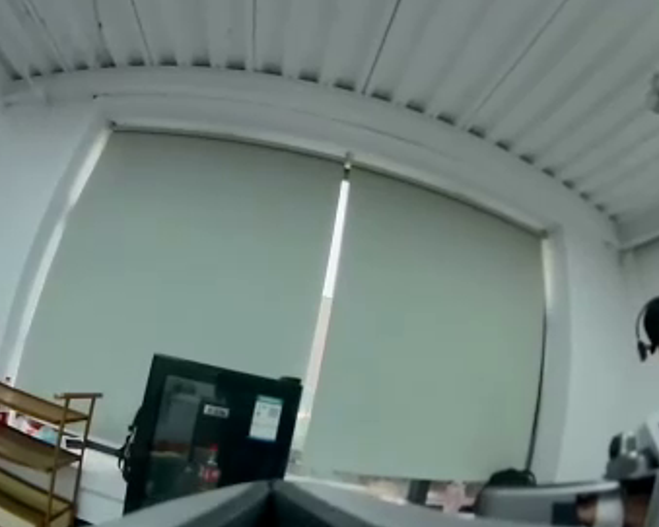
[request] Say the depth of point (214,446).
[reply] About 0.57 m
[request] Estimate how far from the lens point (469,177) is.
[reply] About 2.16 m
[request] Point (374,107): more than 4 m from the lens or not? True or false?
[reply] False
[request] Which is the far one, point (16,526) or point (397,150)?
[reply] Point (397,150)
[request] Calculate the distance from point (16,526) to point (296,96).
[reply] About 2.80 m
